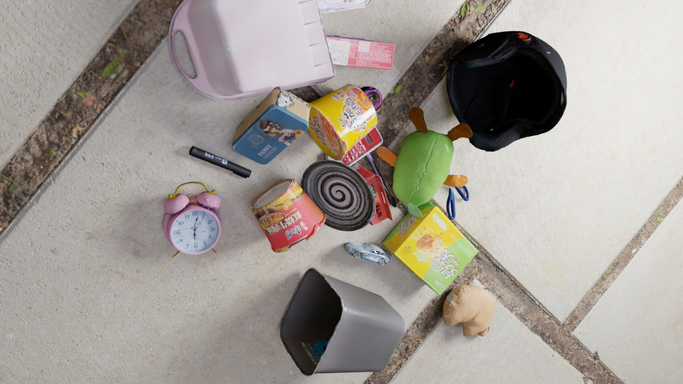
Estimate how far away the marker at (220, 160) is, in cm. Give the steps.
Edges: (190, 149), (250, 175)
Actual span across the view ≈ 13.5 cm
Span in pixels = sqrt((250 - 190)^2 + (175 - 149)^2) = 65 px
Focal length ≈ 490 px
Distance = focal length * actual span / span in pixels = 490 * 13.5 / 65 = 101.8 cm
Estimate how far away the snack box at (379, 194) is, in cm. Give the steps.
Edges: (356, 164), (376, 224)
Actual span across the view ≈ 14.2 cm
Span in pixels = sqrt((376 - 356)^2 + (224 - 164)^2) = 63 px
Distance = focal length * actual span / span in pixels = 490 * 14.2 / 63 = 110.4 cm
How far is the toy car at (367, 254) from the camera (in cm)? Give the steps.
Edges: (344, 244), (390, 258)
Actual span across the view ≈ 11.7 cm
Span in pixels = sqrt((390 - 344)^2 + (258 - 244)^2) = 48 px
Distance = focal length * actual span / span in pixels = 490 * 11.7 / 48 = 119.4 cm
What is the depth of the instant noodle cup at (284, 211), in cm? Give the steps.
Edges: (275, 182), (307, 239)
Actual span across the view ≈ 13.8 cm
Span in pixels = sqrt((307 - 275)^2 + (239 - 182)^2) = 65 px
Distance = focal length * actual span / span in pixels = 490 * 13.8 / 65 = 104.0 cm
